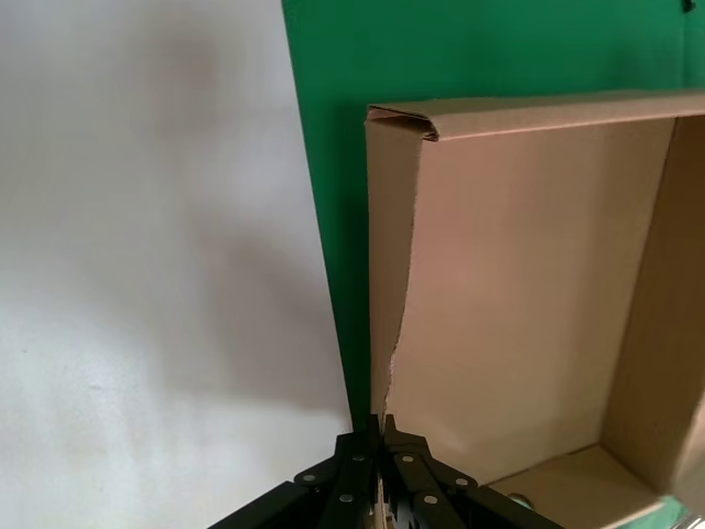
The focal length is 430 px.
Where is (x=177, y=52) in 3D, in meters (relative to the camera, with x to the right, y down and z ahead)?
(-0.068, -0.082, 0.163)

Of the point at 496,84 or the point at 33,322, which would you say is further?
the point at 496,84

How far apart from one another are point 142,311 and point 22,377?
4.9 cm

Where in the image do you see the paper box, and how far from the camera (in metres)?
(518, 287), 0.238 metres

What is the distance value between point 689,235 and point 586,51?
12.0cm

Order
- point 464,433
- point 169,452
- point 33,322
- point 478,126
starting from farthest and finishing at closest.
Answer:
point 464,433, point 169,452, point 33,322, point 478,126

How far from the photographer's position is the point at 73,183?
0.158 metres

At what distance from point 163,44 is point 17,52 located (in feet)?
0.153

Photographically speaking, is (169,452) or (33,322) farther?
(169,452)

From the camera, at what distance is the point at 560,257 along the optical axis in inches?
9.57

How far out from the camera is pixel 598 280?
260mm

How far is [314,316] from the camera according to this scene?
208 millimetres

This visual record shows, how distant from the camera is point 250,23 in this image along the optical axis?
17.2 centimetres

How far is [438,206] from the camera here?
0.208 meters

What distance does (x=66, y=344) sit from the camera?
16.8 cm

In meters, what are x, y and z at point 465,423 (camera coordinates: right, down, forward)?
(0.065, 0.092, 0.253)

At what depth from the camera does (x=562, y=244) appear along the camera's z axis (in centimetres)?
24.1
